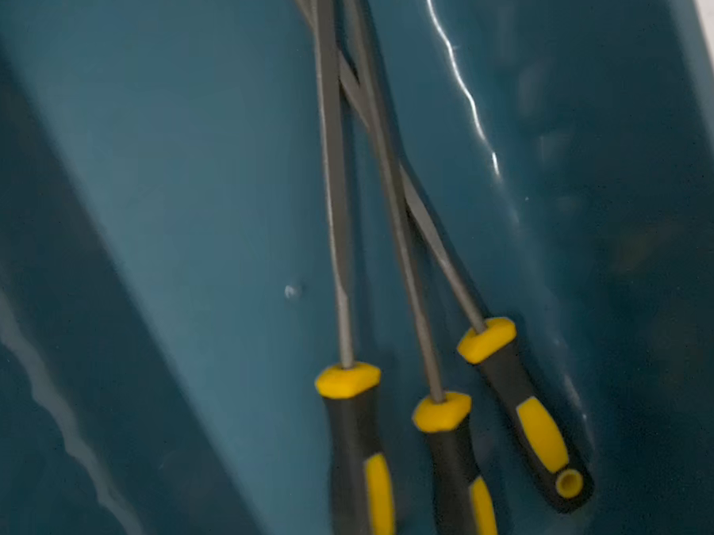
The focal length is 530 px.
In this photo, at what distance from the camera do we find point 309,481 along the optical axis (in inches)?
6.05

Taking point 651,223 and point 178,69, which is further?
point 178,69

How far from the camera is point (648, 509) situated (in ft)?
0.503

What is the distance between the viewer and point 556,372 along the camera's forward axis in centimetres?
16.3

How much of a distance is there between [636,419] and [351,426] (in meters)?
0.083

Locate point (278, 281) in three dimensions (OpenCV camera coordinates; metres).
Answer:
(-0.021, 0.004, 0.147)

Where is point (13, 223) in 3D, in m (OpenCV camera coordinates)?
(-0.084, -0.010, 0.135)

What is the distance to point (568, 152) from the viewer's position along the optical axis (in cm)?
13.3

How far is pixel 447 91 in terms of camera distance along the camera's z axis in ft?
0.492

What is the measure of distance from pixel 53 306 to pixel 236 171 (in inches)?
2.22

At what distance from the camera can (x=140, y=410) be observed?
144 millimetres

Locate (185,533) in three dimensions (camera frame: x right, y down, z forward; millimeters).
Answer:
(-48, 70, 149)

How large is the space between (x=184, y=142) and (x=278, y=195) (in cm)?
2.7

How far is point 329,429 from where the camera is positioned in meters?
0.153

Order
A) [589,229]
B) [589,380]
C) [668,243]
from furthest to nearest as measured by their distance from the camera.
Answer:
[589,380]
[589,229]
[668,243]

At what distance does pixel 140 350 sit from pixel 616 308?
12.8 centimetres

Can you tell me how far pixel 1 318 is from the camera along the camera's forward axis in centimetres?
13.7

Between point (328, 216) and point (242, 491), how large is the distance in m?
0.076

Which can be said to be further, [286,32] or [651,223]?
[286,32]

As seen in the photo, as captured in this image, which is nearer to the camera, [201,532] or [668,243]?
[668,243]

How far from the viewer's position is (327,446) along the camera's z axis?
6.05 inches

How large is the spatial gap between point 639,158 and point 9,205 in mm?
148

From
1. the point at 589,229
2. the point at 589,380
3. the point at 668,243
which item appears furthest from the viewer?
the point at 589,380
